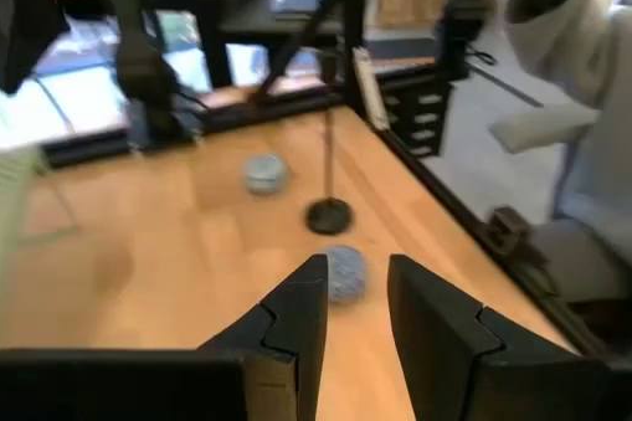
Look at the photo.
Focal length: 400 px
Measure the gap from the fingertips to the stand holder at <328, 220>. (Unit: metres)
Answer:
0.443 m from the fingertips.
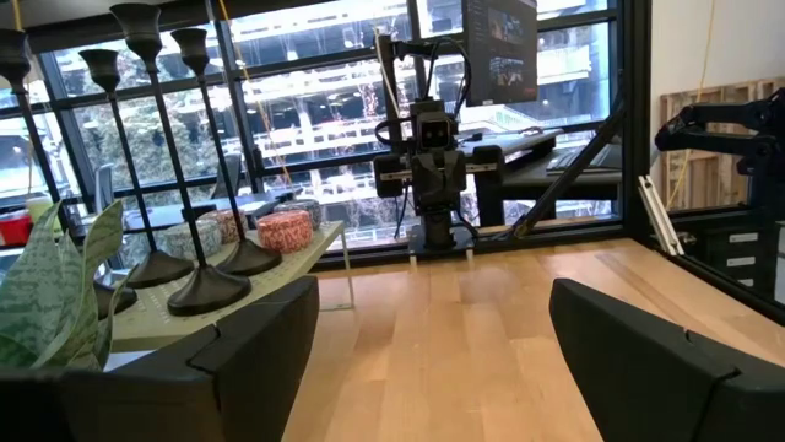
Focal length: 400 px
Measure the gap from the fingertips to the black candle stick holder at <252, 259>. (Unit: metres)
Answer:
0.342 m from the fingertips.
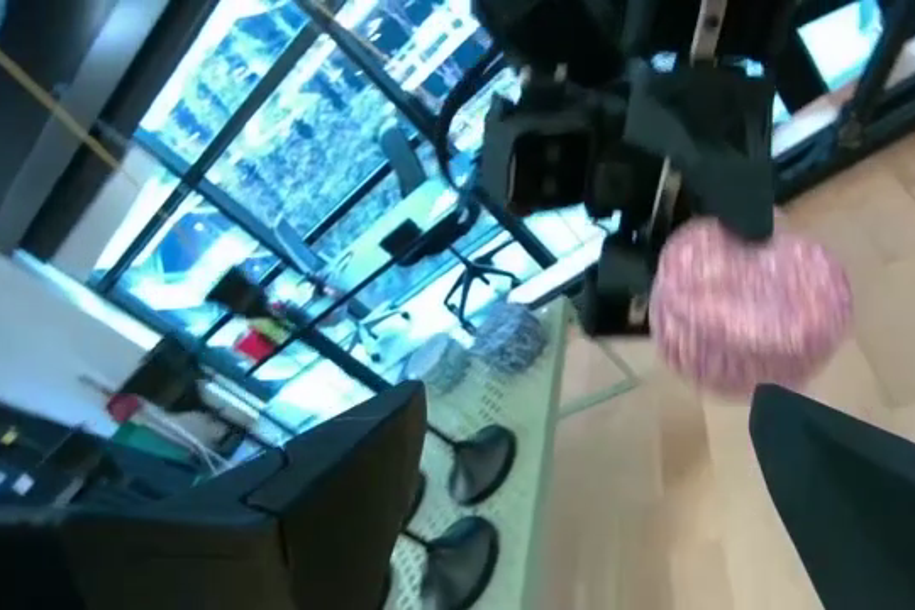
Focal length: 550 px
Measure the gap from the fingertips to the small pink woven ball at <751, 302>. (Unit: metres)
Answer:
0.081 m from the fingertips.
